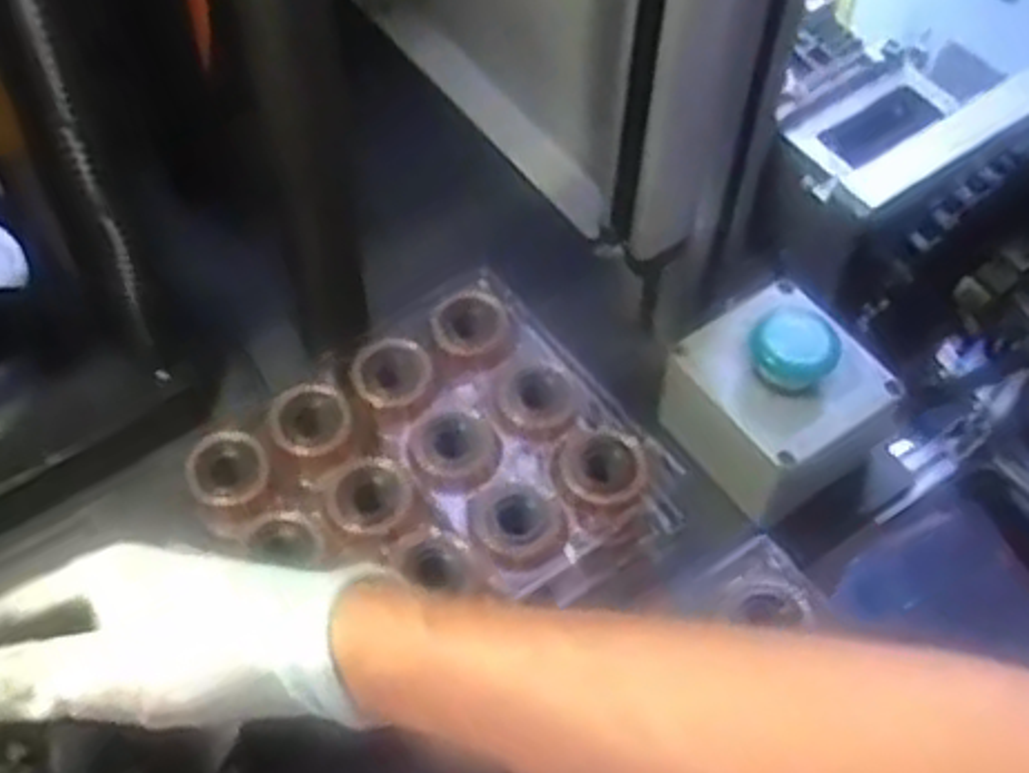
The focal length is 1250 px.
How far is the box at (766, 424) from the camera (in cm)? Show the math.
Edges: (706, 324), (847, 475)
True size: about 9.3 cm
Size in the image = sqrt((847 - 706)^2 + (475 - 324)^2) = 207 px
Depth = focal length * true size / size in the image = 1250 * 9.3 / 207 = 56.2 cm
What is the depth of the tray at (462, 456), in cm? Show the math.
Edges: (183, 469), (684, 469)
True size: about 22.5 cm
Size in the image = 684 - 183 = 501 px
Depth = focal length * true size / size in the image = 1250 * 22.5 / 501 = 56.1 cm
